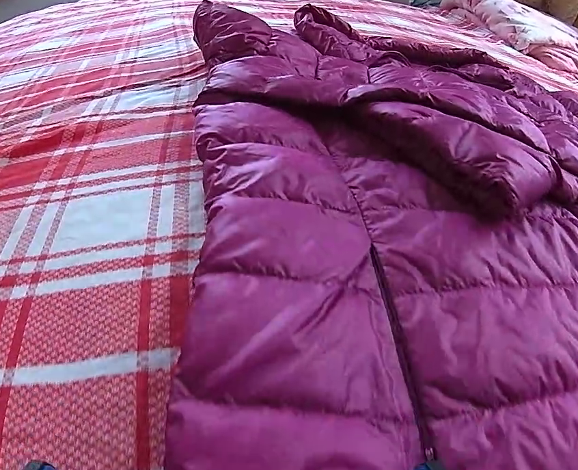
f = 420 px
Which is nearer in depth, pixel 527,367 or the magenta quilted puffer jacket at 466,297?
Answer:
pixel 527,367
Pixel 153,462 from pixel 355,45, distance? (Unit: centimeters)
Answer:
38.9 cm
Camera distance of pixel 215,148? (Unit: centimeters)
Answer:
19.7 cm
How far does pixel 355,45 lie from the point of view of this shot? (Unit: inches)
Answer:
14.9 in
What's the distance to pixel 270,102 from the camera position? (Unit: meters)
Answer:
0.239 m
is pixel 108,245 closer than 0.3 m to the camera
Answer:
yes
